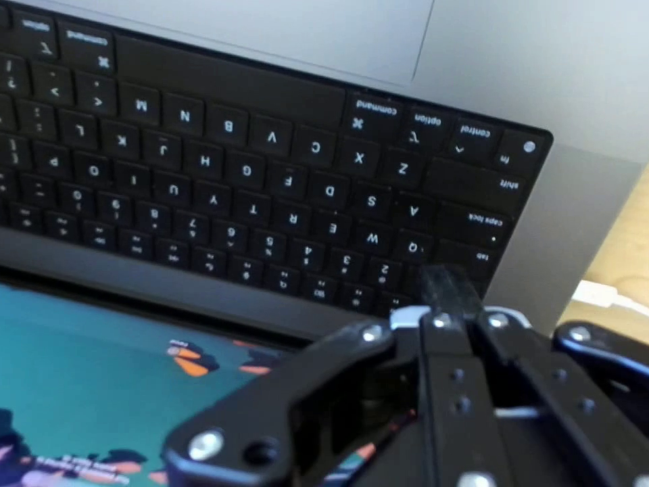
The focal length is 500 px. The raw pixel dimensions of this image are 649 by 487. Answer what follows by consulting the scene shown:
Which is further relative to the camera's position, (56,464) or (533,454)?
(56,464)

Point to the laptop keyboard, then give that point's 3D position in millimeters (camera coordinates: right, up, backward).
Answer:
(204, 158), at (-53, 38, -225)

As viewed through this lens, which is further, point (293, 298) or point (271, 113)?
point (293, 298)

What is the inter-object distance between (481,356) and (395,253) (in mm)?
117

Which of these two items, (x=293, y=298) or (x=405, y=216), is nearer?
(x=405, y=216)

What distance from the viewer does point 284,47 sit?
19.3 centimetres

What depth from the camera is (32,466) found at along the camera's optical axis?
17.5 centimetres

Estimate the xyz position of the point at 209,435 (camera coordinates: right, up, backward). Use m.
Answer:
(-0.020, -0.034, -0.089)

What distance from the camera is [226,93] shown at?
0.207 m

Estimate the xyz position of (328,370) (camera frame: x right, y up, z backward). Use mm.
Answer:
(1, -27, -105)

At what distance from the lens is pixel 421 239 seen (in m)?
0.227

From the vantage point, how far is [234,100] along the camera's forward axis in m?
0.209

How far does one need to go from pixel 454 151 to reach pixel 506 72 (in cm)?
3.6

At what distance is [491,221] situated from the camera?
217 mm

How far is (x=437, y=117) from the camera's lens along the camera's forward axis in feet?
0.645

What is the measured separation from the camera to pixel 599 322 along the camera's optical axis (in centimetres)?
25.0

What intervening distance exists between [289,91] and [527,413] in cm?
15.3

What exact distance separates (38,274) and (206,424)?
233 millimetres
